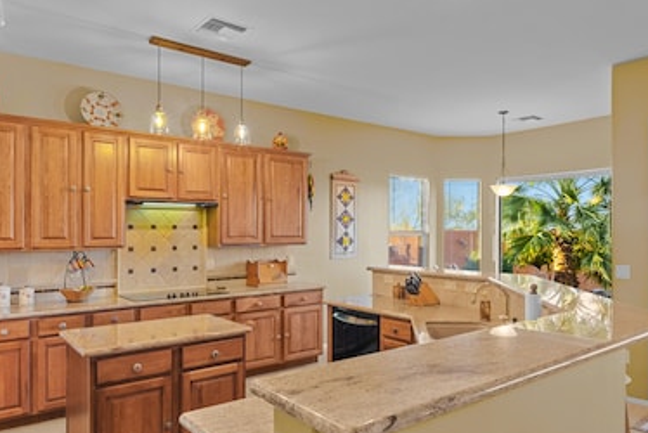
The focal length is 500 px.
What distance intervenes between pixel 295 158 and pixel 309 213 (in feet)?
2.38

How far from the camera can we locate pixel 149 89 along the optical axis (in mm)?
4870

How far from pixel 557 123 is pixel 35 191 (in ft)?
18.9

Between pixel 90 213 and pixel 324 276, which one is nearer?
pixel 90 213

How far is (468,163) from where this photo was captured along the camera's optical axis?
7.19 metres

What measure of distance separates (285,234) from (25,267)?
2.37 metres

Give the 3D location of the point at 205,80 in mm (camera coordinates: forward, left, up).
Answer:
(4855, 1106, 1268)

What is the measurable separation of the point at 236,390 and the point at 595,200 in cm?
517

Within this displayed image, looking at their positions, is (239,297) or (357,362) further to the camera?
(239,297)

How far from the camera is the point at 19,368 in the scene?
3636 millimetres

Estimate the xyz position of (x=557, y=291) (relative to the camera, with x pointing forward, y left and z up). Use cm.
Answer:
(307, -147, -48)

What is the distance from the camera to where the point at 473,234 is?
7.14m

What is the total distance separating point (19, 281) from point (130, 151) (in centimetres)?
138

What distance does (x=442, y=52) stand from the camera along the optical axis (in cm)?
404

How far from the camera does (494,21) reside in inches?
135

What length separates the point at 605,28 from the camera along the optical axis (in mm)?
3512

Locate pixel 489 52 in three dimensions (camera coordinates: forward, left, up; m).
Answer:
(4.01, -1.32, 1.29)

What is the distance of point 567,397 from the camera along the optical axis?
149 centimetres

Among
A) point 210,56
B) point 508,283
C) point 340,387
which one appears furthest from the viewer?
point 210,56

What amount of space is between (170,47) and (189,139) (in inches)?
39.4

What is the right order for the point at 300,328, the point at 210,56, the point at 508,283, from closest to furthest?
the point at 508,283
the point at 210,56
the point at 300,328

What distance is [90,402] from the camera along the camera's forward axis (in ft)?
8.01

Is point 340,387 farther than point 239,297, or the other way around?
point 239,297
